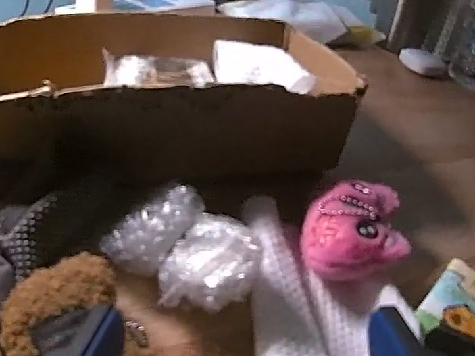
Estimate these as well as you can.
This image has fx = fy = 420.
- Please work out how wide the pink plush at (x=348, y=238) is. Tell me briefly.
- 4.7 centimeters wide.
- How far away from the viewer does the pink plush at (x=348, y=238) sit? Answer in a sentence.
- It's about 19.3 centimeters away.
- Distance of the brown plush at (x=82, y=281) from the lens? Tell me briefly.
- 15.4 centimeters.
- Could you check which is nearer to the camera, the white cloth at (x=311, y=326) or the cardboard box at (x=161, y=131)? Tell me briefly.
- Closer: the white cloth
